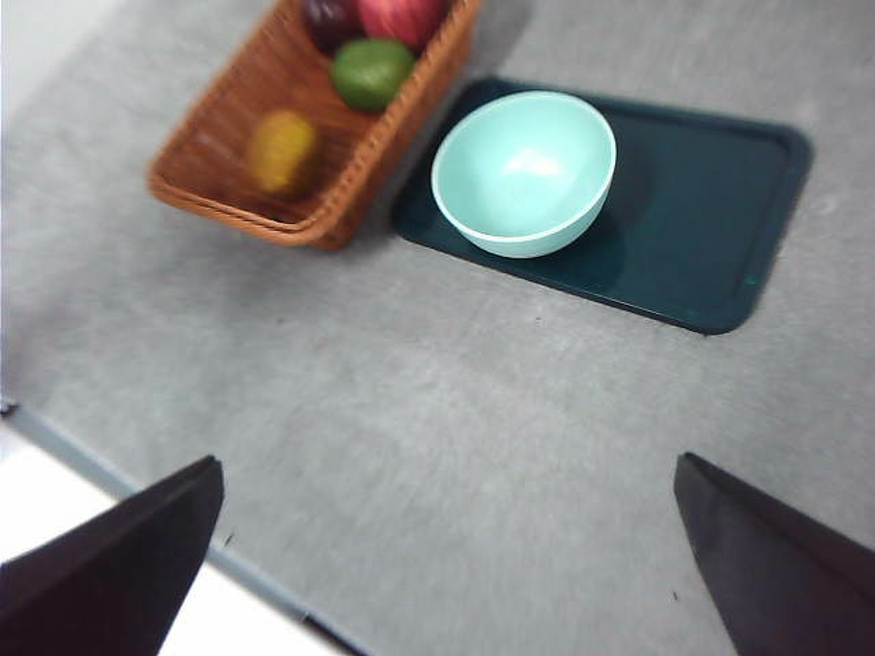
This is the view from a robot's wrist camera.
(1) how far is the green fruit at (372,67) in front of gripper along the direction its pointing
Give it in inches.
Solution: ~16.5in
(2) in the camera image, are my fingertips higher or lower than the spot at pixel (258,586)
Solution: Higher
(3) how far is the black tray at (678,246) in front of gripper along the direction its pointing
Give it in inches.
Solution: ~11.4in
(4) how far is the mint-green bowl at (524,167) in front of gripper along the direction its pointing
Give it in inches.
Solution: ~14.1in
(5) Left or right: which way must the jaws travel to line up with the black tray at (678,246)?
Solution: Right
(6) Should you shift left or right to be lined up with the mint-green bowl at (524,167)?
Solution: Right
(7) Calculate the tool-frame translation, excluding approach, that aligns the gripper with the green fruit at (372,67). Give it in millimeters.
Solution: 59mm to the left; 86mm up
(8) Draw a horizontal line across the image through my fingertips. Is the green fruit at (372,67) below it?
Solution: No
